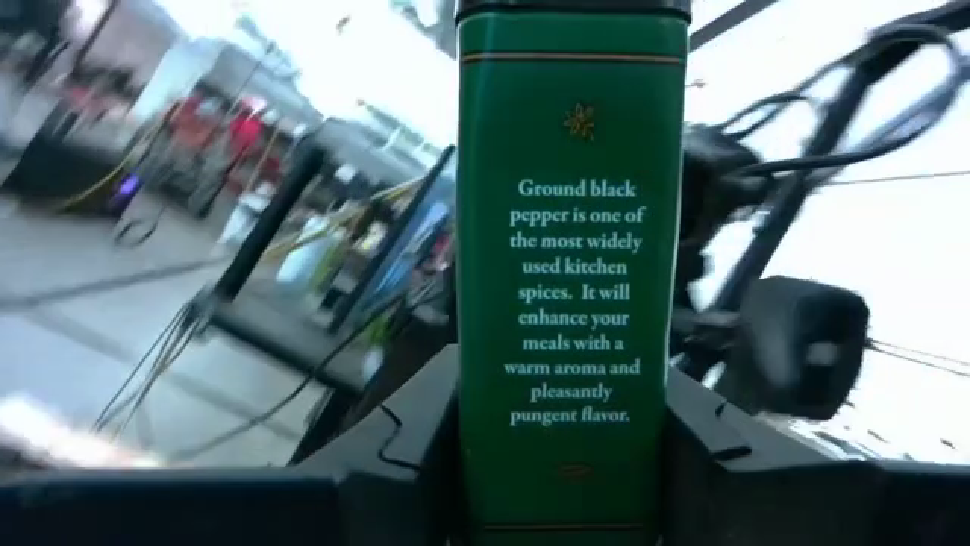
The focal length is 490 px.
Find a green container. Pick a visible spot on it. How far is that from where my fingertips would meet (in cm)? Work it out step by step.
Where the fingertips would meet: at (535, 363), depth ≈ 11.0 cm
Green container: at (570, 62), depth ≈ 6.7 cm
Forward = object depth - fingertip depth = 6.7 - 11.0 = -4.3 cm
Right of the fingertips ≈ 0.1 cm
Down from the fingertips ≈ -4.9 cm
Straight-line distance = √(forward² + right² + down²) = √((-4.3)² + 0.1² + (-4.9)²) = 6.5 cm
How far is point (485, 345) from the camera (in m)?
0.072
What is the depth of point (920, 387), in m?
3.303
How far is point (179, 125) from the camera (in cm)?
438.0
